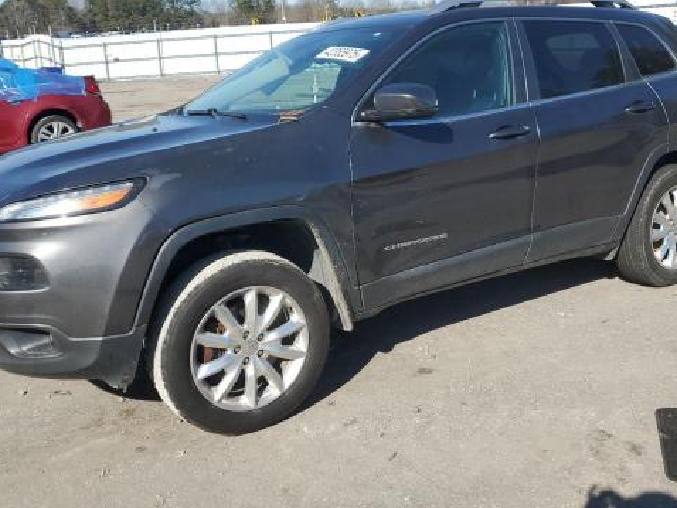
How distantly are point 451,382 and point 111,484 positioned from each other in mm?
1683

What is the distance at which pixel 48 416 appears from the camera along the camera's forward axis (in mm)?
3623

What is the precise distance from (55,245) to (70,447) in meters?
1.00

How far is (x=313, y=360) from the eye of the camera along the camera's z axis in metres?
3.44

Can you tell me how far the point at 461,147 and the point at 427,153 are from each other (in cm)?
22

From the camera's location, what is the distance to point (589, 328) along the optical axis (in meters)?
4.41

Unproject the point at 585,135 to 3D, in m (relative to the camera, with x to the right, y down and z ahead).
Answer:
(1.39, -0.67, 4.25)

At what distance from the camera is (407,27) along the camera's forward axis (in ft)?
12.5

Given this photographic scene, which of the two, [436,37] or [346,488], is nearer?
[346,488]

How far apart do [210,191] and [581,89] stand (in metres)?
2.39

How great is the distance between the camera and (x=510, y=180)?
3.96 metres

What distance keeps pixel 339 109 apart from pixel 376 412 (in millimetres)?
1425

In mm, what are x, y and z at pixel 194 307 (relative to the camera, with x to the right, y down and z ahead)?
(-589, 220, 3081)

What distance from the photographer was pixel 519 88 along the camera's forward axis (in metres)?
4.06

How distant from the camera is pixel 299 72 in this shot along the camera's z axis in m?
4.04

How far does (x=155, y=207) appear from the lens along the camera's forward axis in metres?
2.99

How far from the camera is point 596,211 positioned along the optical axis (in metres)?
4.45

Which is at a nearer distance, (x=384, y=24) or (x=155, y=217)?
(x=155, y=217)

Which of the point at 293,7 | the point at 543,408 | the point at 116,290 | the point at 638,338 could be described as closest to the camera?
the point at 116,290

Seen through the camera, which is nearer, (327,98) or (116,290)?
(116,290)

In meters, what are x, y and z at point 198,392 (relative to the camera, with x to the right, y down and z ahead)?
(-0.59, 0.58, 3.18)

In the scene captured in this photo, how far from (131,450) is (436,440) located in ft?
4.38

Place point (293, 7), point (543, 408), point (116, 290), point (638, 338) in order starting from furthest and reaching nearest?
point (293, 7), point (638, 338), point (543, 408), point (116, 290)
